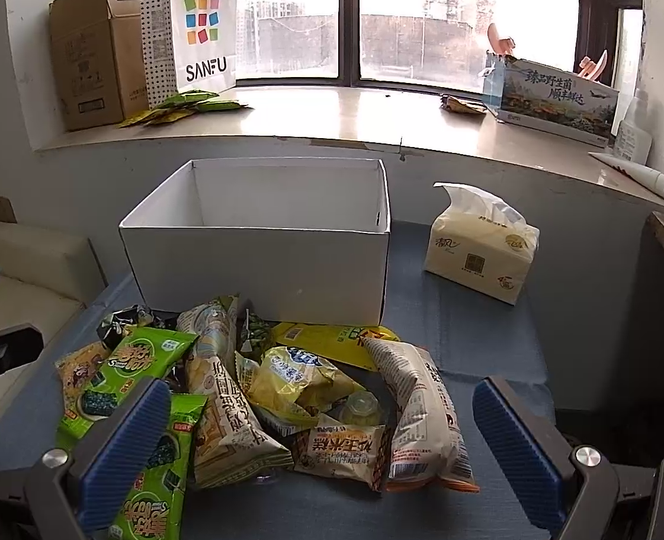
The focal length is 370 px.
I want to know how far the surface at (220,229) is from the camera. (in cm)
34.0cm
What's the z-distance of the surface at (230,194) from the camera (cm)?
53.6cm
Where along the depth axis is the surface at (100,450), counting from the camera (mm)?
66mm
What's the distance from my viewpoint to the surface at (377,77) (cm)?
98.0cm
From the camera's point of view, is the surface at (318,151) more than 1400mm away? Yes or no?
No
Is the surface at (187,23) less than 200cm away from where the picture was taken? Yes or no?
Yes
